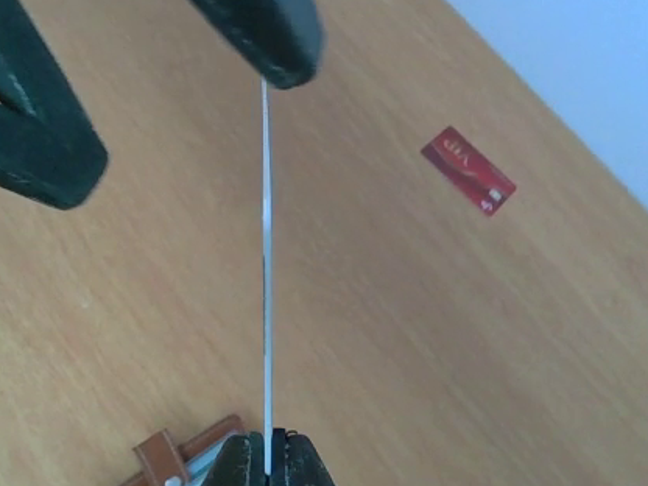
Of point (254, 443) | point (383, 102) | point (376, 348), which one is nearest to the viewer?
point (254, 443)

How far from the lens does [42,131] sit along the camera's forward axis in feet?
0.326

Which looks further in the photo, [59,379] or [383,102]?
[383,102]

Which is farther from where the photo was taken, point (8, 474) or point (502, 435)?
point (502, 435)

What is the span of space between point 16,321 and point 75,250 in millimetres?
63

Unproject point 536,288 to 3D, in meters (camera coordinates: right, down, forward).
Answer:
(0.180, 0.039, 0.540)

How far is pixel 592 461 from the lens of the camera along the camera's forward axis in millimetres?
481

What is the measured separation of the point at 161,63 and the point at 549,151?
383 millimetres

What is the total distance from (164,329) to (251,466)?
34.0 centimetres

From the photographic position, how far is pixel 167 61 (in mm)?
509

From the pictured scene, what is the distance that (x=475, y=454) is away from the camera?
44.8 centimetres

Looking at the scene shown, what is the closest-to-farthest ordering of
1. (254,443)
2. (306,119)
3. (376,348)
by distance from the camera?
(254,443), (376,348), (306,119)

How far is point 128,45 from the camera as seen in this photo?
502 millimetres

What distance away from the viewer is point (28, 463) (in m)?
0.339

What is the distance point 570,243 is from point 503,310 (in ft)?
0.374

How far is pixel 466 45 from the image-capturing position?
660mm

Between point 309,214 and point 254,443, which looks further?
point 309,214

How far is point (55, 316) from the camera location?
1.251 feet

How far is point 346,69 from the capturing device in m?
0.581

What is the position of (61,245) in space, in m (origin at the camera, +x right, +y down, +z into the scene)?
(-0.180, 0.002, 0.404)

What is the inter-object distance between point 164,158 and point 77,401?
0.638ft

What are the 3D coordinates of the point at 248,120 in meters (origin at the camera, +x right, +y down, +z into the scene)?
(-0.064, -0.102, 0.510)

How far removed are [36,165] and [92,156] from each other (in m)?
0.014
